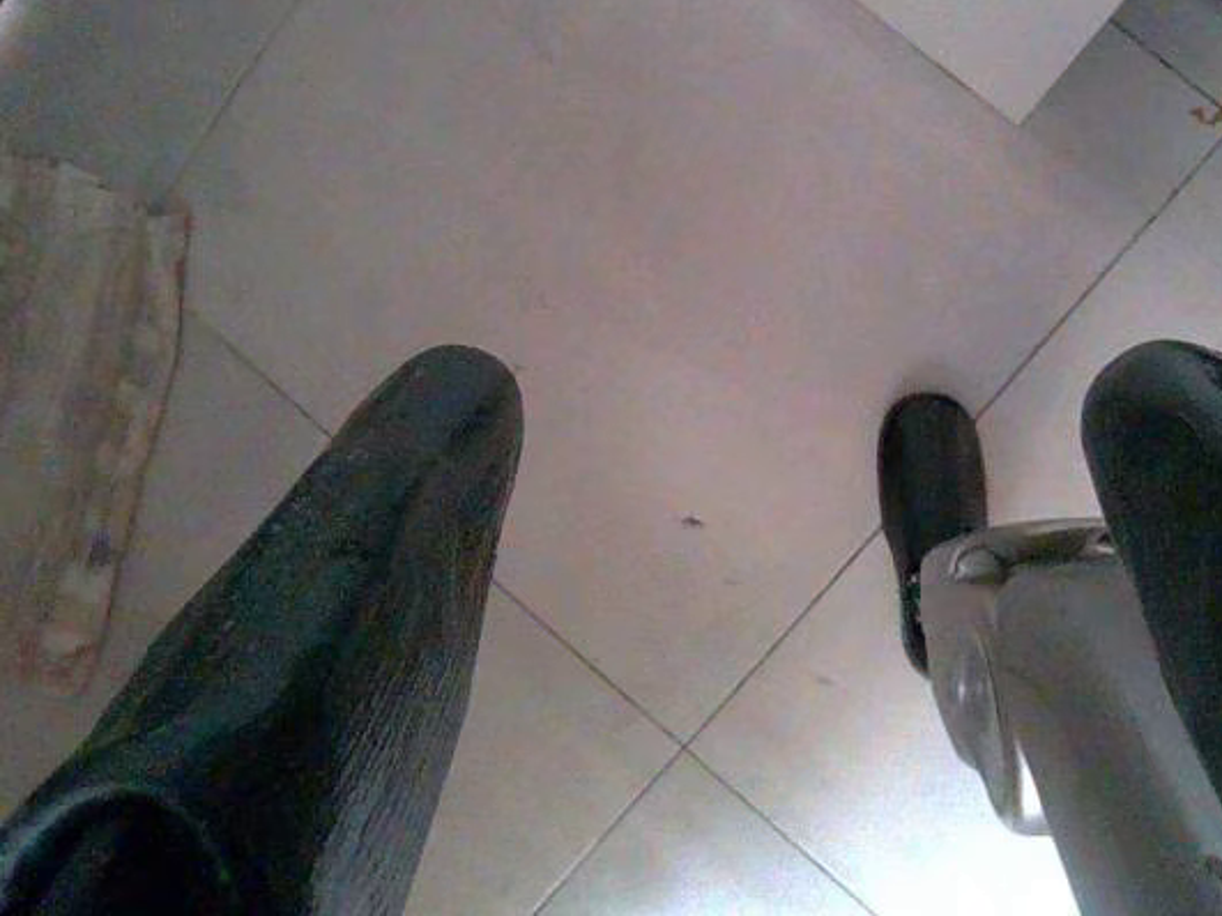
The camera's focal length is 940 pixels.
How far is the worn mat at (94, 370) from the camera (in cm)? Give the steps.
True size: about 38.8 cm
Opposite edges: (94, 178), (94, 666)
Size in the image = 666 - 178 = 488 px
Distance from the camera = focal length * true size / size in the image = 940 * 38.8 / 488 = 74.7 cm
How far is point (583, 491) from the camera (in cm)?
66.2
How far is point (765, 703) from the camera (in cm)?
65.7
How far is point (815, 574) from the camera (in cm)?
64.4
